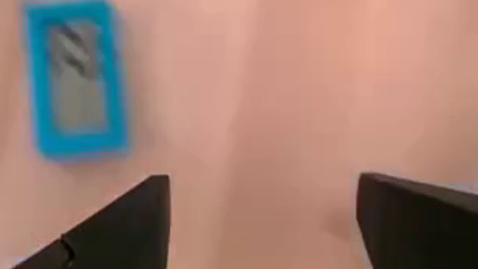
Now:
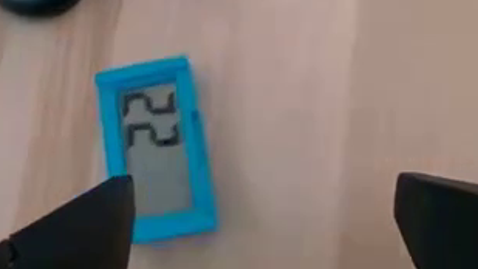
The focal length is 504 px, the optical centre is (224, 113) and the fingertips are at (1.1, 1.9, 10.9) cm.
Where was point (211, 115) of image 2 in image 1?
[128, 49]
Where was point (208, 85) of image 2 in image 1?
[127, 23]
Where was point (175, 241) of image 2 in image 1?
[90, 160]
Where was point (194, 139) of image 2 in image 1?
[112, 72]
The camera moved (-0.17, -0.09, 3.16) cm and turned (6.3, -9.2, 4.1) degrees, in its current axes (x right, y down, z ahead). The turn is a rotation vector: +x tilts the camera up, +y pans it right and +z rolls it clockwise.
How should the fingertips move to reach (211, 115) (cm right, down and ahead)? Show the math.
Same point in image 1: (128, 49)
Lens distortion: small
Without the rotation = (128, 49) rotated by (-6.3, 9.2, -4.1) degrees = (208, 109)
Disparity in y = 109 - 115 = -6 px, too small to triangulate
Estimated depth ≈ 19.1 cm
Right of the camera = (x - centre x) × depth / focal length = (211 - 224) × 19.1 / 504 = -0.5 cm
Down from the camera = (y - centre y) × depth / focal length = (115 - 113) × 19.1 / 504 = 0.1 cm
From the fingertips = (right, down, depth) - fingertips = (-0.5, 0.1, 19.1) - (1.1, 1.9, 10.9) = (-1.6, -1.8, 8.2) cm
If I closed now, would that point be between the fingertips? no
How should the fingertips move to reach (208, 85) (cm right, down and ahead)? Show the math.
Same point in image 1: (127, 23)
Lens distortion: small
Without the rotation = (127, 23) rotated by (-6.3, 9.2, -4.1) degrees = (206, 85)
Disparity in x = 206 - 208 = -2 px, too small to triangulate
Estimated depth ≈ 19.4 cm
Right of the camera = (x - centre x) × depth / focal length = (208 - 224) × 19.4 / 504 = -0.6 cm
Down from the camera = (y - centre y) × depth / focal length = (85 - 113) × 19.4 / 504 = -1.1 cm
From the fingertips = (right, down, depth) - fingertips = (-0.6, -1.1, 19.4) - (1.1, 1.9, 10.9) = (-1.7, -3.0, 8.5) cm
If I closed now, would that point be between the fingertips? no
